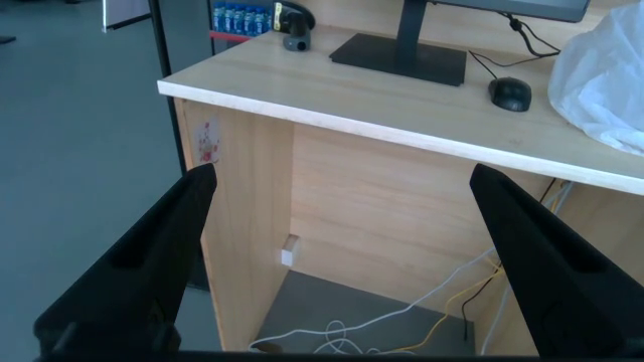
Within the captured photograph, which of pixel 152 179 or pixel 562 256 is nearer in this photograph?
pixel 562 256

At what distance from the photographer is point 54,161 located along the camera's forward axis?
1.787 meters

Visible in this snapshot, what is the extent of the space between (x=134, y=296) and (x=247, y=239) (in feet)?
2.518

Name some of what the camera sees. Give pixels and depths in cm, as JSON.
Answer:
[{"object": "black mouse", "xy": [510, 95], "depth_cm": 45.6}, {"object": "handheld barcode scanner", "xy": [293, 20], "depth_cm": 62.4}, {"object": "tabletop", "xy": [404, 111], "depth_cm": 41.9}]

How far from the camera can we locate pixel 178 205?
10.0 cm

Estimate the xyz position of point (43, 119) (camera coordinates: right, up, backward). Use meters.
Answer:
(-1.740, 0.459, -2.059)

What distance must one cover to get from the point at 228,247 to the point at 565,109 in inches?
25.67

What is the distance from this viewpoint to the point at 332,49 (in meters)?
0.606

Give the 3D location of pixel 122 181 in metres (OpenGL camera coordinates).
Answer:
(-1.015, 0.051, -1.682)

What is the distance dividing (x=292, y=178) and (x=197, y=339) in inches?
25.10

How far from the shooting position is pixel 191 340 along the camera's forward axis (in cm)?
111.5

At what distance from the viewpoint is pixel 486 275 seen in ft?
3.435

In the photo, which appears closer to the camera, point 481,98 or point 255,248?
point 481,98

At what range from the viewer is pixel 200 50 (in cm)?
262.1

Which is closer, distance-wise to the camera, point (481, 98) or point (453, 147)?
point (453, 147)

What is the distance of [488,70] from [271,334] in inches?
39.68

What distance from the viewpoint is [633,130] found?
0.376 metres

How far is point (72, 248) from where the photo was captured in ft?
4.551
